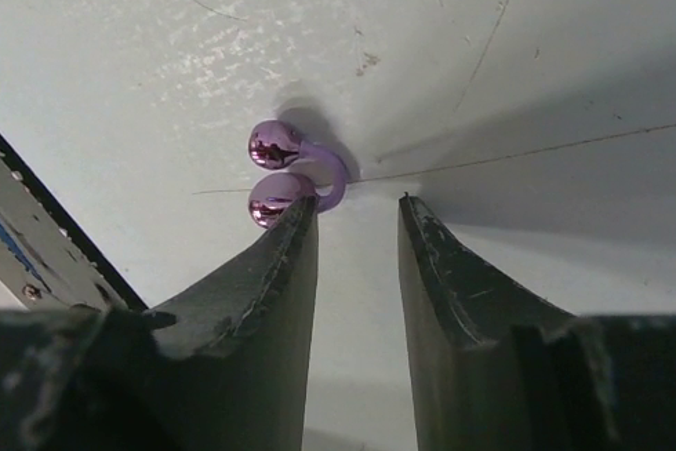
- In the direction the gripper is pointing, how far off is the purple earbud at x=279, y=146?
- Around 13 mm to go.
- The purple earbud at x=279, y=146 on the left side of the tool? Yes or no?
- Yes.
